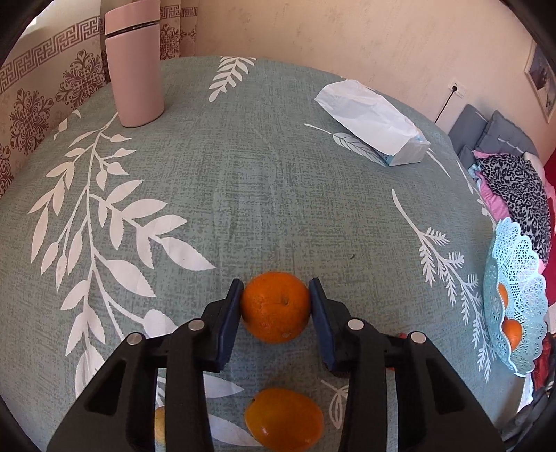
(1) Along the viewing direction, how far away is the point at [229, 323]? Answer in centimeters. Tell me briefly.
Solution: The camera is 8.4 cm from the point at [229, 323].
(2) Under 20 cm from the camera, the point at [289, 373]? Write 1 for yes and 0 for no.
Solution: 1
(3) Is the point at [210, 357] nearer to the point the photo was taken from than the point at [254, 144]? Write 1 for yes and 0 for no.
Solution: 1
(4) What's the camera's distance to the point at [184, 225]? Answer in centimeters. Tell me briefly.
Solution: Maybe 14.6 cm.
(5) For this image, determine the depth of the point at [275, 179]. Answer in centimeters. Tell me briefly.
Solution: Estimated at 18.4 cm.
